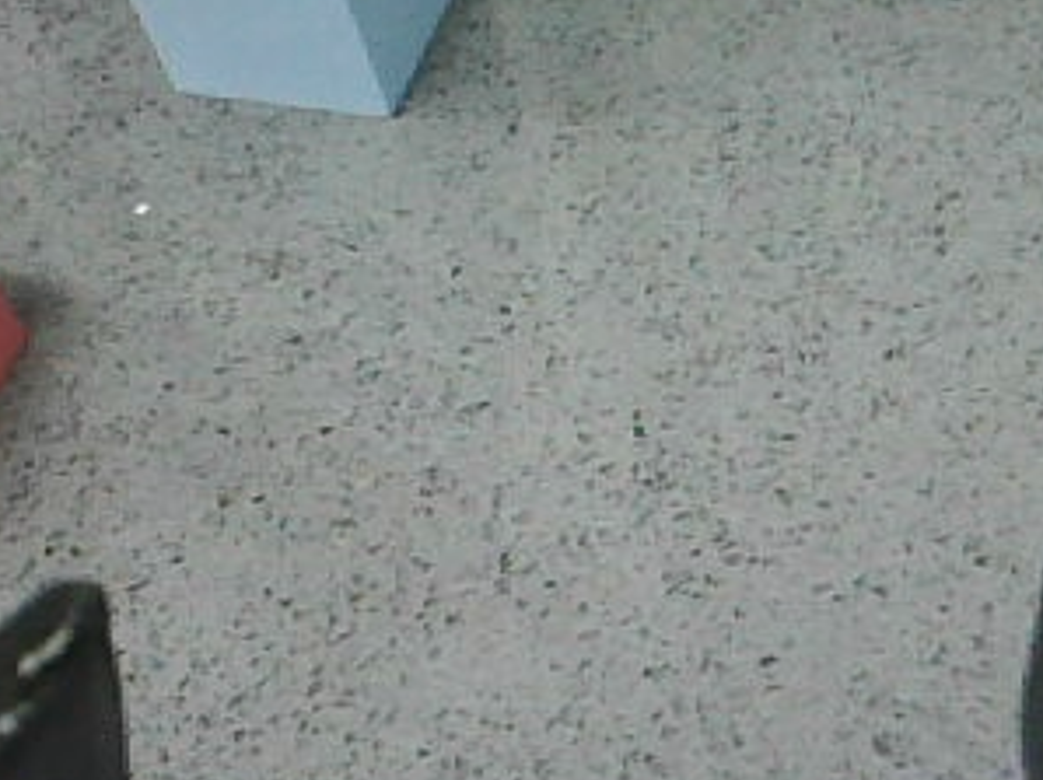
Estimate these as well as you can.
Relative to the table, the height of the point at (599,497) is 0.0 cm.
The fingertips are 17.8 cm off the table.
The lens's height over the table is 28.7 cm.
